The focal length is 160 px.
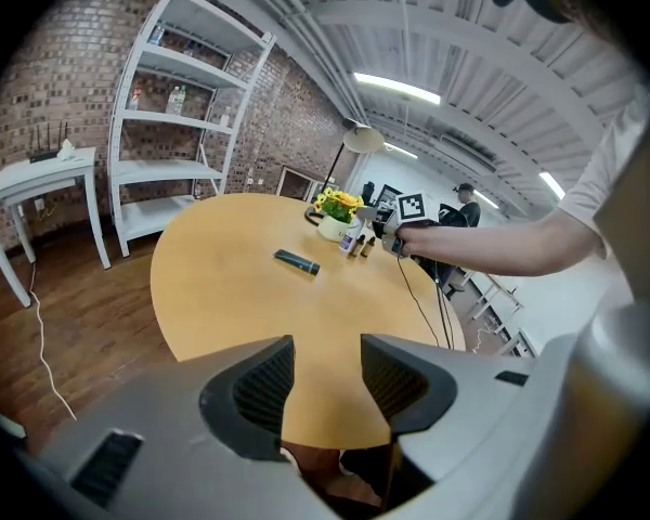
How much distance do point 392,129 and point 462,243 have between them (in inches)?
196.37

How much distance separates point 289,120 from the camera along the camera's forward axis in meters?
2.177

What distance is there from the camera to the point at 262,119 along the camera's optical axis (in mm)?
1786

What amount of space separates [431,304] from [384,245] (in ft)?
1.031

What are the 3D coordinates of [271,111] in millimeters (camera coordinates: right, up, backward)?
(-779, 2156, -1785)

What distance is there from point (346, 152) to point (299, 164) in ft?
7.646

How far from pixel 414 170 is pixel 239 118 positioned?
205.19 inches

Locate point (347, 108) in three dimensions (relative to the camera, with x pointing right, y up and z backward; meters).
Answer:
(0.553, 3.687, -3.079)

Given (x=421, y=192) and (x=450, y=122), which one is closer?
(x=421, y=192)

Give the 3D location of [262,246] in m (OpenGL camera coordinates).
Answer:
(-0.157, 0.034, -0.396)

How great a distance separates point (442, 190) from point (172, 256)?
602.8 centimetres

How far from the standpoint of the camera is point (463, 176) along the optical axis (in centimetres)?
376.4

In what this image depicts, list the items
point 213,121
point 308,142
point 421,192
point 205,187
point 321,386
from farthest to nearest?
point 308,142 → point 205,187 → point 213,121 → point 421,192 → point 321,386

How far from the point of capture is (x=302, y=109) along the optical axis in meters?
2.220

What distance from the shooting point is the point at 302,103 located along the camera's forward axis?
6.962 feet

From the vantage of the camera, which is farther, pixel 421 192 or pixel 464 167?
pixel 464 167

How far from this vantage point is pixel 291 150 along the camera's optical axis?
2681mm

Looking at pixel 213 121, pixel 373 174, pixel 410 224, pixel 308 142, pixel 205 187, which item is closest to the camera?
pixel 410 224

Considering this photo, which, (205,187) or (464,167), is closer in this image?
(205,187)

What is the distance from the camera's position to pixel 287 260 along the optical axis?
37.7cm

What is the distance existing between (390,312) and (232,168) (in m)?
2.530

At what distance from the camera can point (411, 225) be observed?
0.345 m

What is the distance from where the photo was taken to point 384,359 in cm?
8.7
